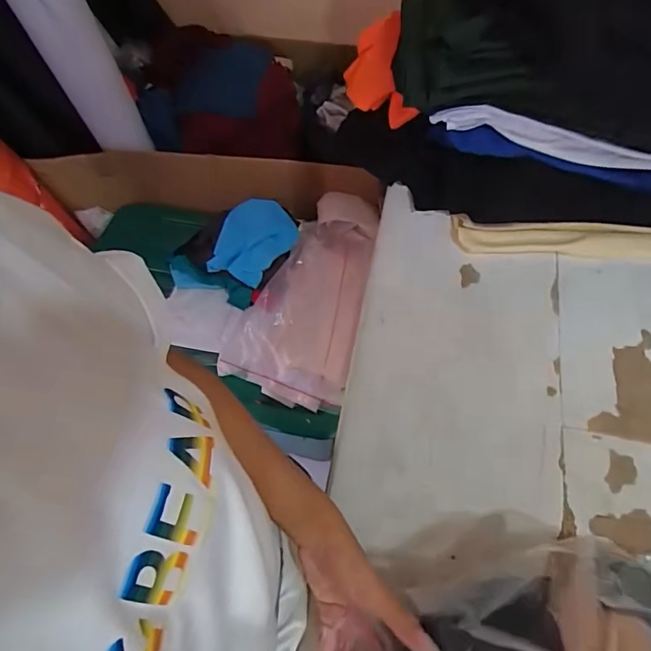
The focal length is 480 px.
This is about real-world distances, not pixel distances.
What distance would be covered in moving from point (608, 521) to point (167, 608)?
0.41 meters

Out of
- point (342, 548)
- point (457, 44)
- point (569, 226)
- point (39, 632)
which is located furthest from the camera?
point (569, 226)

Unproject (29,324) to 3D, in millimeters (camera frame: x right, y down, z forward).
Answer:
(-128, 0, 206)

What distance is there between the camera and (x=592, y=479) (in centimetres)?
45.9

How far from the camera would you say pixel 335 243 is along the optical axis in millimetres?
998

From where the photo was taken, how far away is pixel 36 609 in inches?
6.76

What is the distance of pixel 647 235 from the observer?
1.906 feet

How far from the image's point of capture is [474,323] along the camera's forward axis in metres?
0.55

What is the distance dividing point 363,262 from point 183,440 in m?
0.71

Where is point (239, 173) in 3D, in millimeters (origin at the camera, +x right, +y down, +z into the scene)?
(-189, -333, 1043)

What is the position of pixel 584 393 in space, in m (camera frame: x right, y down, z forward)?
(0.272, 0.072, 0.499)

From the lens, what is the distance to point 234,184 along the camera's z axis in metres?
1.06

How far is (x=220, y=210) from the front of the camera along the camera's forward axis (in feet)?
3.65

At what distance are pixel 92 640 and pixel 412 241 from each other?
514 mm

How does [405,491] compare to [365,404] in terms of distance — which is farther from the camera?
[365,404]

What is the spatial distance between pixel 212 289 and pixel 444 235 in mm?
590

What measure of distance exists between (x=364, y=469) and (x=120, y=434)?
11.86 inches

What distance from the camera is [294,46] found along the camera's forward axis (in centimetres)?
125.7

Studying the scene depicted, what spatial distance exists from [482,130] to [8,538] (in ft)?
1.92

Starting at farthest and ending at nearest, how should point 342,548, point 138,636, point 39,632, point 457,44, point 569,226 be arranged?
point 569,226, point 457,44, point 342,548, point 138,636, point 39,632

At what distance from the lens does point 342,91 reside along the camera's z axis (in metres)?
1.12

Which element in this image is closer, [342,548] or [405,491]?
[342,548]

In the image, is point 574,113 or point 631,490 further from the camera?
point 574,113
